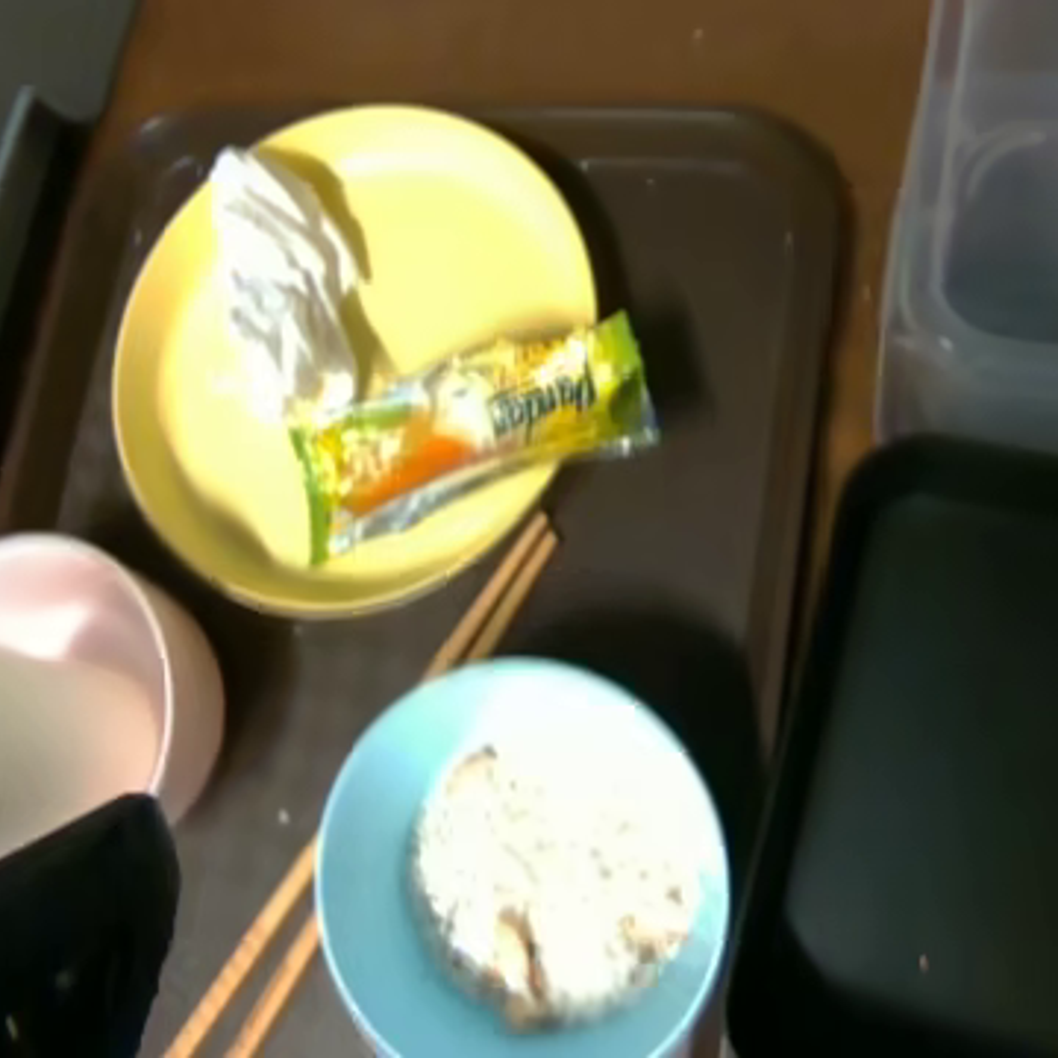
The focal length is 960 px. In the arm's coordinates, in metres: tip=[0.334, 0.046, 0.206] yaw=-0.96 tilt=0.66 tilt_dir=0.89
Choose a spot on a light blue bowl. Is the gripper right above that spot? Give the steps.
Light blue bowl: at (501, 703)
Where the gripper would land: (766, 773)
Error right in the image ≈ -0.084 m
Error up in the image ≈ 0.020 m
Image right, in the arm's axes = (cos(yaw), sin(yaw)) = (cos(-0.96), sin(-0.96)) = (0.574, -0.819)
Image up, in the arm's axes = (-sin(yaw), cos(yaw)) = (0.819, 0.574)
Move = error right × image right + error up × image up = -0.084 × (0.574, -0.819) + 0.020 × (0.819, 0.574) = (-0.032, 0.080) m
Goal = tip + move = (0.334, 0.046) + (-0.032, 0.080) = (0.302, 0.126) m
Length of the move = √((-0.032)² + 0.080²) = 0.086 m
Lined up (within 0.02 m)? 0.086 ≥ 0.02, so no
